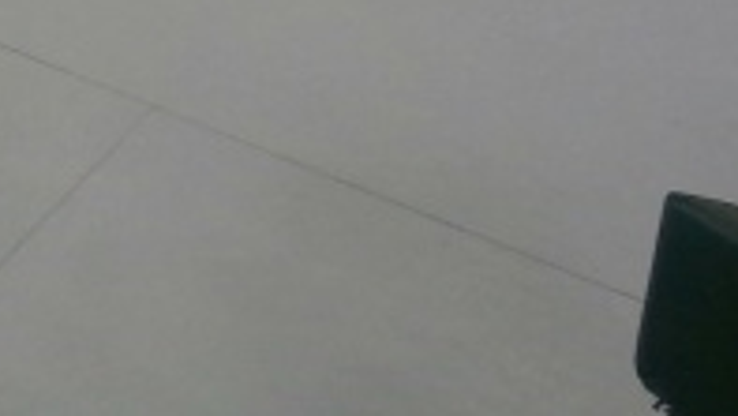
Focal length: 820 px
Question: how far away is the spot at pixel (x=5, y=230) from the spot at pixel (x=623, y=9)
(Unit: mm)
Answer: around 160 mm

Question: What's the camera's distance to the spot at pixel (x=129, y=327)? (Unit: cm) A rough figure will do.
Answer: around 15 cm

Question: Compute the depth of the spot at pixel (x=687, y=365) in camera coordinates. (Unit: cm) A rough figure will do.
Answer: around 9 cm

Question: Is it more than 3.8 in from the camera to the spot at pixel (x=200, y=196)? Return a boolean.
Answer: true

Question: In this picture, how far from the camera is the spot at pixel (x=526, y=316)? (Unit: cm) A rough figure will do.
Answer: around 16 cm

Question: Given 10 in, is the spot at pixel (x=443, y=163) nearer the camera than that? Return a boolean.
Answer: true

